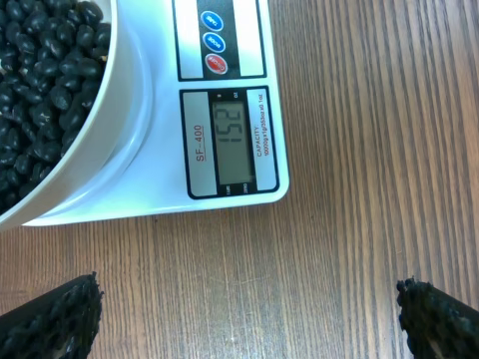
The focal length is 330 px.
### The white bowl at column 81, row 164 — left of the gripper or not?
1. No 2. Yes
2.

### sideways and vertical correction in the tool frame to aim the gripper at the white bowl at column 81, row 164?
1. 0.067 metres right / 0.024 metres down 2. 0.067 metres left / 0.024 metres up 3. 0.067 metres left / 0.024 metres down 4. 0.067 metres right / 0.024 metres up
2.

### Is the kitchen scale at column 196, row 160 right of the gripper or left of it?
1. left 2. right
1.

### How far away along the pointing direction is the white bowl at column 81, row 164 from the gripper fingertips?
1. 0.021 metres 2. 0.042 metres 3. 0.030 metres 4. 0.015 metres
2.

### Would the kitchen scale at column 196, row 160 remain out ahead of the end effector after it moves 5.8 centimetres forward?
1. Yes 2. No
1.

